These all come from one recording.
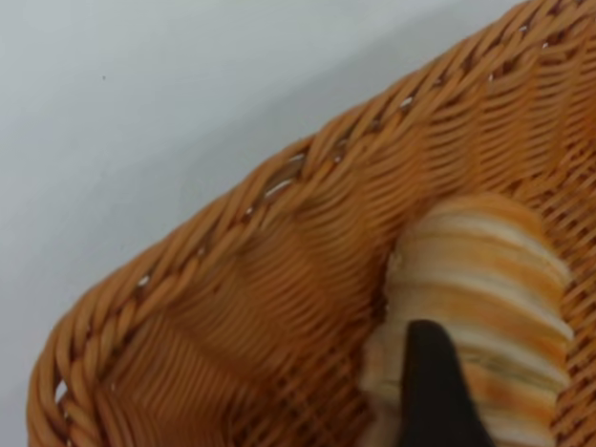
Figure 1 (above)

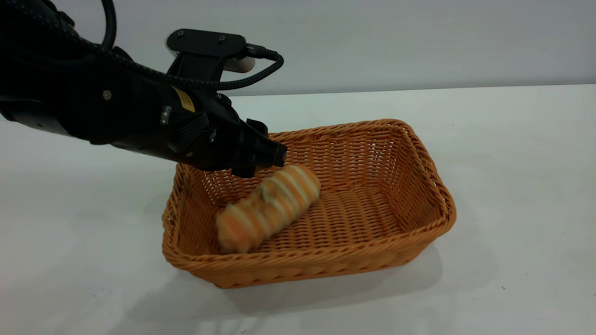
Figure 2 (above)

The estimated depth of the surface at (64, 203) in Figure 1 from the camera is 21.1 cm.
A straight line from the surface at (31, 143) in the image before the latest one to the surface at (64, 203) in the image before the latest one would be 3.0 cm long.
